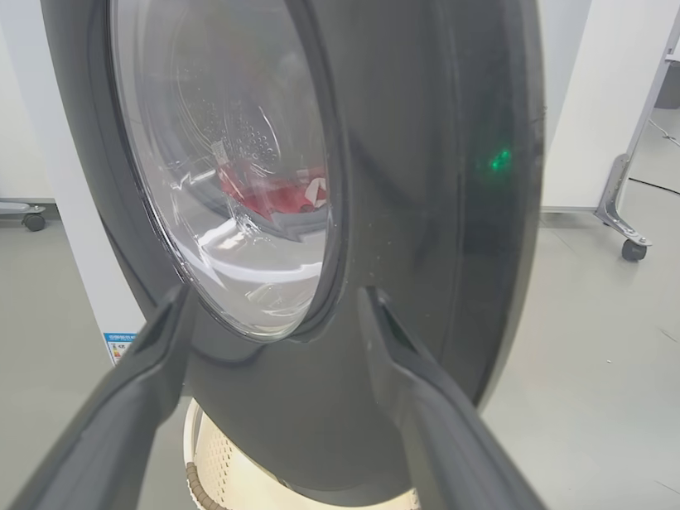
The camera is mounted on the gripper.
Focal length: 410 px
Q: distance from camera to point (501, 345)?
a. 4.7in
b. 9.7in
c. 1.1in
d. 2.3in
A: a
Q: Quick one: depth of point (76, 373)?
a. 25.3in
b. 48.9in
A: a
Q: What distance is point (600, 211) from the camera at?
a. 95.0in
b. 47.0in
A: b
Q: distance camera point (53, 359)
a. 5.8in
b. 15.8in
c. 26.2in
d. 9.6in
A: c
